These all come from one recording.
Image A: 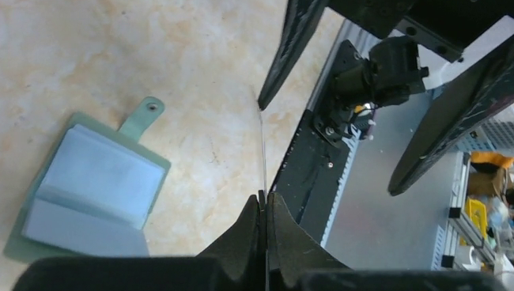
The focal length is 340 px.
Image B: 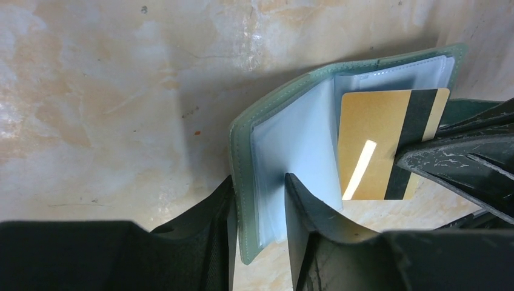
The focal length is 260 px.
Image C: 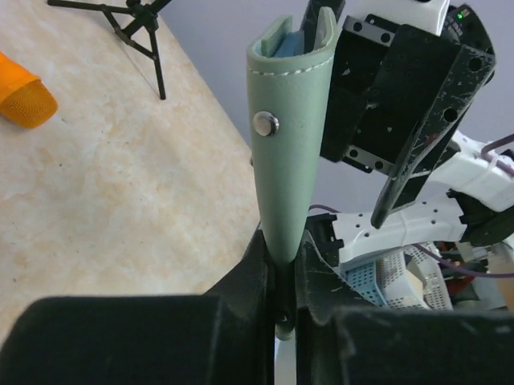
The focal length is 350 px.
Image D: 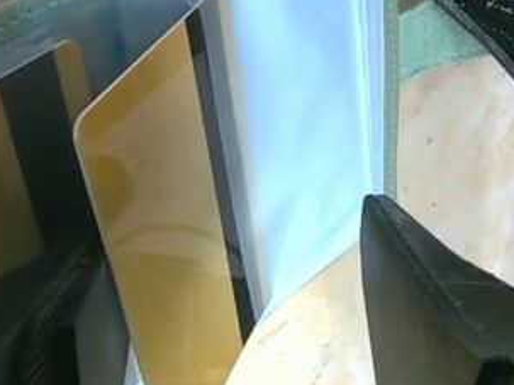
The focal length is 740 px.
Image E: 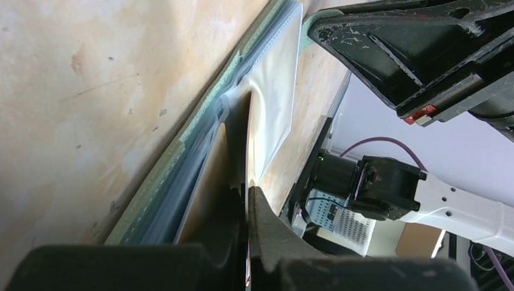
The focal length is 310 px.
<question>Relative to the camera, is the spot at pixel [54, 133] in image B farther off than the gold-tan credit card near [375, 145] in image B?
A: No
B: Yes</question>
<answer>A</answer>
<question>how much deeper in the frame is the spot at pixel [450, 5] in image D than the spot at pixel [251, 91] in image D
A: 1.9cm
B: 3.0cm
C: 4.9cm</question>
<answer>C</answer>
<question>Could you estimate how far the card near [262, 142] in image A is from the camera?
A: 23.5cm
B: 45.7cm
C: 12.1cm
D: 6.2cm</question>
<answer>B</answer>
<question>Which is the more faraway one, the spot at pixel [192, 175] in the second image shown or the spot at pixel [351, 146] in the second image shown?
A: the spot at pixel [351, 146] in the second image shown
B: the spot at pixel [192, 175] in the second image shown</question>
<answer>A</answer>
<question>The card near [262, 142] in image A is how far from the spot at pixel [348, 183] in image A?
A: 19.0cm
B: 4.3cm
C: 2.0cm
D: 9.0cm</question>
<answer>A</answer>
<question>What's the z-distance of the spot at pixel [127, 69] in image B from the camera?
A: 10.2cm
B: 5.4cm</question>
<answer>A</answer>
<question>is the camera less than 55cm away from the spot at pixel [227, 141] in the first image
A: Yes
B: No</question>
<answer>A</answer>
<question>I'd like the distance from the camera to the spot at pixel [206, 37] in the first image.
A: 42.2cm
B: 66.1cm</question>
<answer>A</answer>
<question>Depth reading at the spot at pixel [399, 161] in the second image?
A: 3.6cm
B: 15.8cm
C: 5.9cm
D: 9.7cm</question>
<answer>B</answer>
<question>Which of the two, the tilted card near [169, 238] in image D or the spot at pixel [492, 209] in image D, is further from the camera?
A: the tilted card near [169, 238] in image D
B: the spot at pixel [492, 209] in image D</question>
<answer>B</answer>
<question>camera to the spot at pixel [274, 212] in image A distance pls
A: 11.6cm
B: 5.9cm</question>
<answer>A</answer>
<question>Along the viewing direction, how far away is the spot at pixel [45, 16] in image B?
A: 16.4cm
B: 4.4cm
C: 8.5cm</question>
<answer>C</answer>
